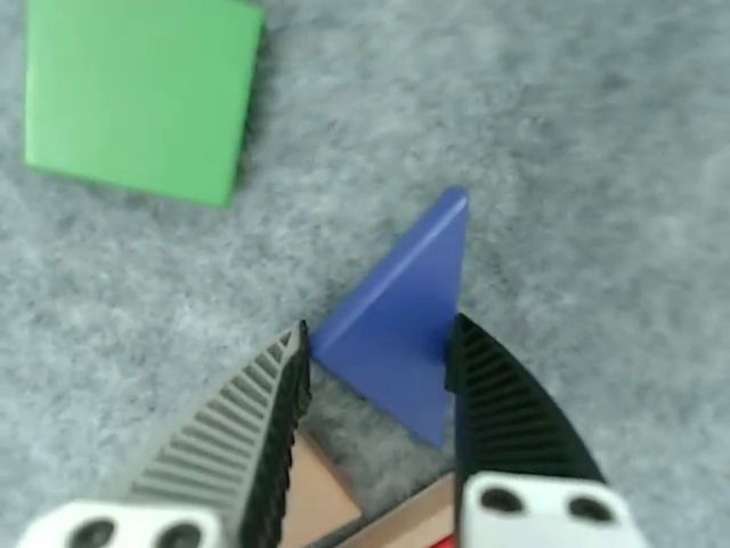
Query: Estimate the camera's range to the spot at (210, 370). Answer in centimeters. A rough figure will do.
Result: The spot at (210, 370) sits about 12 cm away.
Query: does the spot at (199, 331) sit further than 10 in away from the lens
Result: No
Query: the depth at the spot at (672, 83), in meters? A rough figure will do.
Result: I'd estimate 0.11 m.
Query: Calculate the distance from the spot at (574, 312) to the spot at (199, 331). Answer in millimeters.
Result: Around 95 mm.
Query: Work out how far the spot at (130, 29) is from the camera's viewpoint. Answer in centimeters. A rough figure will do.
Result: It's roughly 9 cm from the lens.
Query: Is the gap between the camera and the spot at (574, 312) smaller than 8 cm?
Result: No
